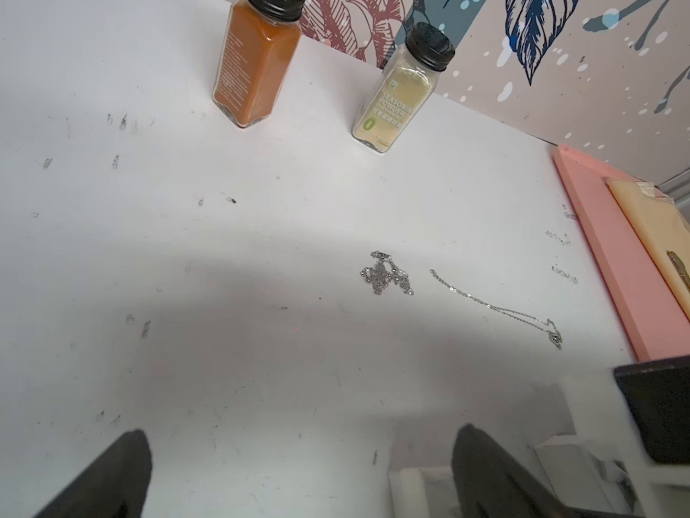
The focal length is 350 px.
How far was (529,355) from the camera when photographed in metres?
0.35

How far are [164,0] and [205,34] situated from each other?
0.05m

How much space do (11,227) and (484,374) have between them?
0.35 meters

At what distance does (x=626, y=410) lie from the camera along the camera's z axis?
0.14m

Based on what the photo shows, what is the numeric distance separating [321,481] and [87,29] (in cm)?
36.9

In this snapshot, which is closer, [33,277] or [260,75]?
[33,277]

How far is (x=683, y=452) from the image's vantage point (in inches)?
5.26

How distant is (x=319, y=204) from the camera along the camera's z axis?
11.98 inches

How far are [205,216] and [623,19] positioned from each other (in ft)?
1.93

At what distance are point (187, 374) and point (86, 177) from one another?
0.461 ft

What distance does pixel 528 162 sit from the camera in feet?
1.75

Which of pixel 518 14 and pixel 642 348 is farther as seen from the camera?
pixel 518 14

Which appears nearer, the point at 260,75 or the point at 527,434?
the point at 260,75

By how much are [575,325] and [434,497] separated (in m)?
0.26

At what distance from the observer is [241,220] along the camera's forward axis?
0.850 ft

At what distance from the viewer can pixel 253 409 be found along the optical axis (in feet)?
0.68

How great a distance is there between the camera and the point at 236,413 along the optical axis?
200mm

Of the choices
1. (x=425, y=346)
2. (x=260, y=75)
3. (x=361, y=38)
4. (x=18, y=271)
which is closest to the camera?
(x=18, y=271)

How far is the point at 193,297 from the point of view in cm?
21.6

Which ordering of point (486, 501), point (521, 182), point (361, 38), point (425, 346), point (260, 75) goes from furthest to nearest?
point (521, 182) > point (361, 38) > point (425, 346) > point (260, 75) > point (486, 501)

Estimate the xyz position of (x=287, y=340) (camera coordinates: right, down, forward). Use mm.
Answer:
(-40, 50, 235)

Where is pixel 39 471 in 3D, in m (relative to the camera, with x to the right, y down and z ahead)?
(-0.140, 0.091, 0.147)

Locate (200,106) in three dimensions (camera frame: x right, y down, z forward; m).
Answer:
(-0.126, -0.124, 0.289)
